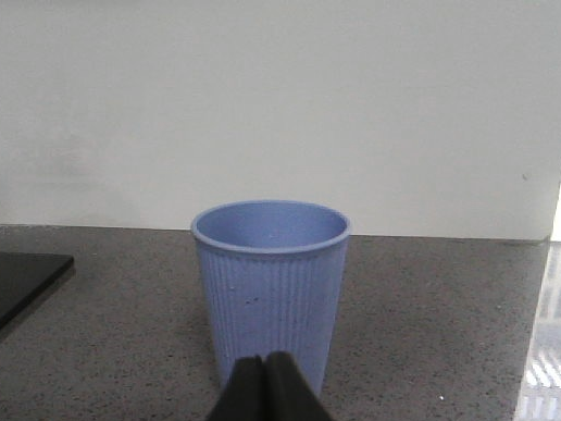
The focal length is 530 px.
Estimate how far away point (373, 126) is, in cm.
51.7
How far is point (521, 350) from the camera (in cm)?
35.5
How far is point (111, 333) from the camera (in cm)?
37.6
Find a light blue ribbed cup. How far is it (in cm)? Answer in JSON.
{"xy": [270, 255], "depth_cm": 23.0}
